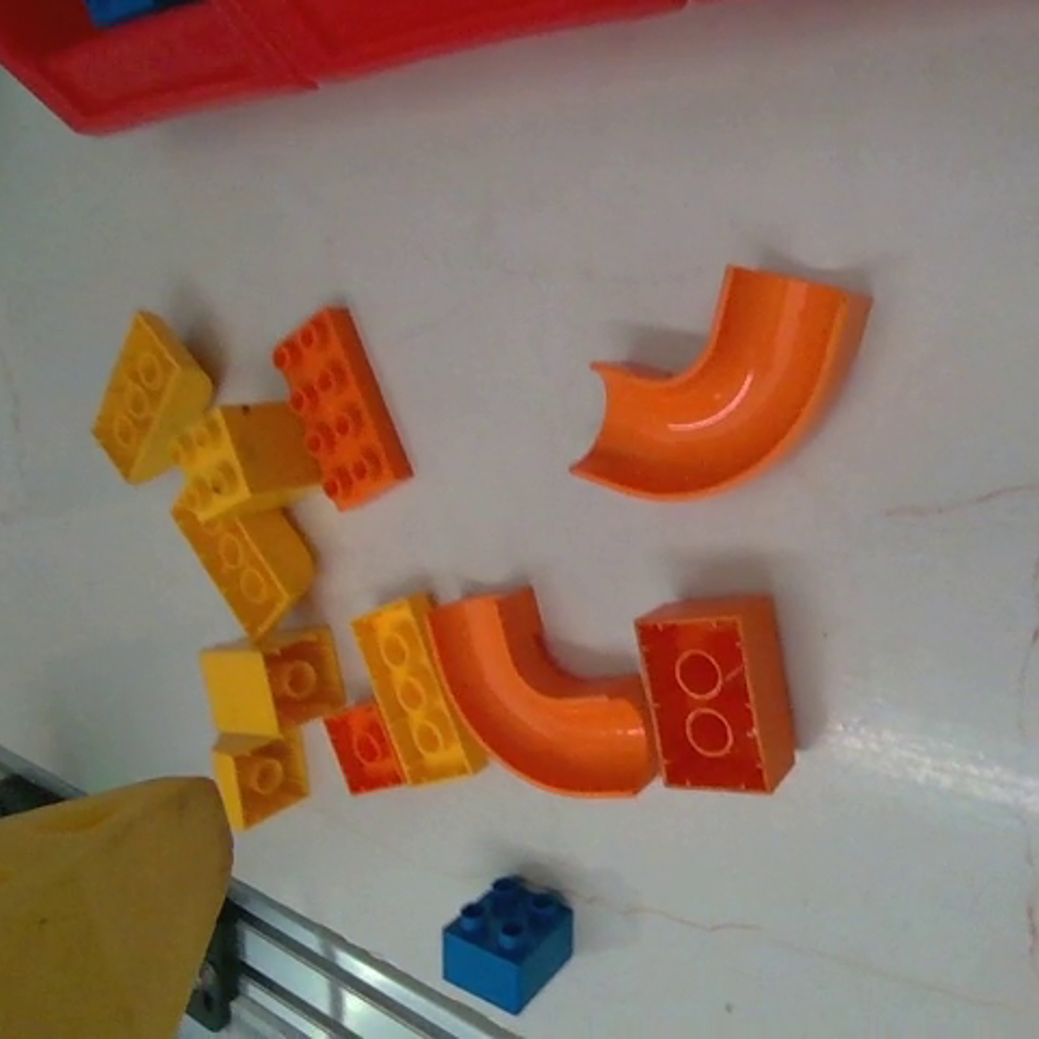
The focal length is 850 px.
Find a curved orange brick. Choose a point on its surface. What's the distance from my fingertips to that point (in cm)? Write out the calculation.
Where the fingertips would meet: pixel (648, 823), depth ~ 9.4 cm
Curved orange brick: pixel (717, 390), depth ~ 21.5 cm
Forward = object depth - fingertip depth = 21.5 - 9.4 = 12.1 cm
Right of the fingertips ~ 1.9 cm
Down from the fingertips ~ -6.6 cm
Straight-line distance = sqrt(forward**2 + right**2 + down**2) = sqrt(12.1**2 + 1.9**2 + (-6.6)**2) = 13.9 cm
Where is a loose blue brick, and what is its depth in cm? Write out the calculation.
Location: (507, 942)
Edges: (469, 904), (549, 980)
Size in pixels = sqrt((549 - 469)**2 + (980 - 904)**2) = 110 px
Actual size ~ 3.6 cm
Distance from the camera = focal length * actual size / size in pixels = 850 * 3.6 / 110 = 27.8 cm
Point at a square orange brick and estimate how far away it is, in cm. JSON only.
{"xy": [711, 693], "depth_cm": 22.1}
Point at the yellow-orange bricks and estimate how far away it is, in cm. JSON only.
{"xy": [241, 466], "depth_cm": 27.5}
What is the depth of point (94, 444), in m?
0.38
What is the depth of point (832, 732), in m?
0.23
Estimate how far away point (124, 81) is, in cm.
27.3
